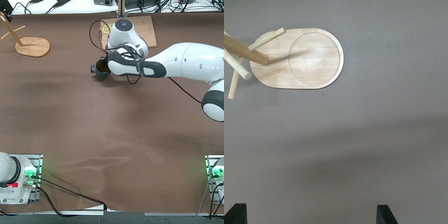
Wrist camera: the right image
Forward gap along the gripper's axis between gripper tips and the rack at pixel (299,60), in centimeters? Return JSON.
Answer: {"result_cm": 35.9}
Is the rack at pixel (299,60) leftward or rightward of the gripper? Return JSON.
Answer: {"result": "left"}
